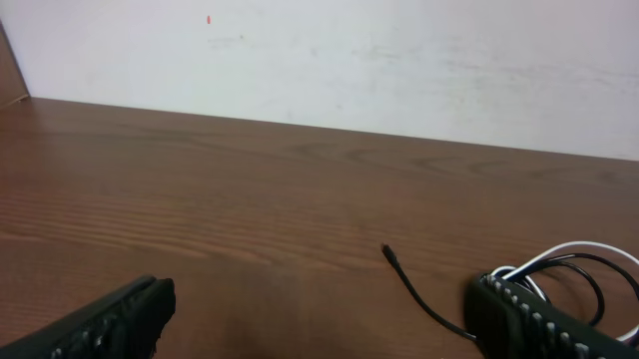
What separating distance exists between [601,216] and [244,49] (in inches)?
22.78

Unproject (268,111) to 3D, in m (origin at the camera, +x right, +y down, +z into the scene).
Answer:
(-0.095, -0.121, 0.568)

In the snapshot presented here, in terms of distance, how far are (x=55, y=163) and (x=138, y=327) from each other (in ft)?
1.496

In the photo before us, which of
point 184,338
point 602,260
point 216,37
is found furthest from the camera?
point 216,37

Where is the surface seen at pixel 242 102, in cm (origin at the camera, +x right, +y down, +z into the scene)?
(-13.8, -13.5, 56.1)

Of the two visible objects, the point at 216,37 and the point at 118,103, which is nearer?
the point at 216,37

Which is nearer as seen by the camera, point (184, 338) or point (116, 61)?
point (184, 338)

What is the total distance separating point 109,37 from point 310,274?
506 mm

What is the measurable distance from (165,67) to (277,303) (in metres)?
0.449

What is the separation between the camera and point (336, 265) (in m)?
0.320

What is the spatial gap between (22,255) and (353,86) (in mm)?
469

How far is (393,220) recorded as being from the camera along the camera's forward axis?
1.278 ft

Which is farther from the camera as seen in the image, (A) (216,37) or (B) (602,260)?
(A) (216,37)

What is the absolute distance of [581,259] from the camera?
0.366m

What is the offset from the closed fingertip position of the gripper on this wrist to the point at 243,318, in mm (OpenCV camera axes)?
(-63, 79, 167)

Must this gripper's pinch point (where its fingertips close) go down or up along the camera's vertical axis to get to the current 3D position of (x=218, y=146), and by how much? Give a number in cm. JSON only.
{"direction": "up", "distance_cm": 8.6}

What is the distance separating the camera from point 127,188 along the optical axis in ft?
1.281

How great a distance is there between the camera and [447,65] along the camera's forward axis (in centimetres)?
52.6

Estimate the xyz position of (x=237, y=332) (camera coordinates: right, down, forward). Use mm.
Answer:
(-66, 119, 252)

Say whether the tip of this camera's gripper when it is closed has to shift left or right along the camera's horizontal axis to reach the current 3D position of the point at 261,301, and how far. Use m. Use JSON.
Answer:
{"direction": "left", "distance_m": 0.051}

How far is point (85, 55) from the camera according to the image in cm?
53.5

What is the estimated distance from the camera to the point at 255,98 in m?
0.557

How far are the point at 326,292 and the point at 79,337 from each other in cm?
24.6

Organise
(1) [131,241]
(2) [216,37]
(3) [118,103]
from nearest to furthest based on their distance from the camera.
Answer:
(1) [131,241] < (2) [216,37] < (3) [118,103]

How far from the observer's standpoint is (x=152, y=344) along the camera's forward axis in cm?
8.9

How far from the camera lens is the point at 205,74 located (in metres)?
0.539

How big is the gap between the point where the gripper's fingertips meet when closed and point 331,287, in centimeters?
21.3
